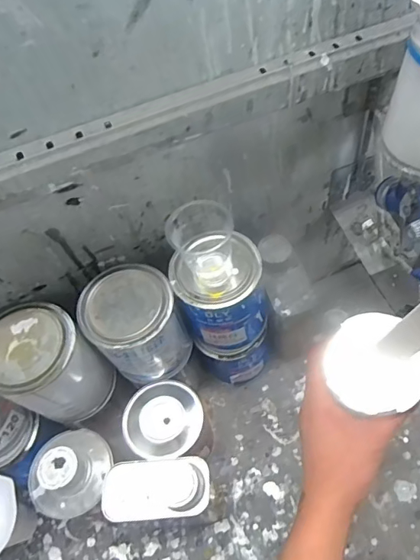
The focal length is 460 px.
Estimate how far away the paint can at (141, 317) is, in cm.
57.0
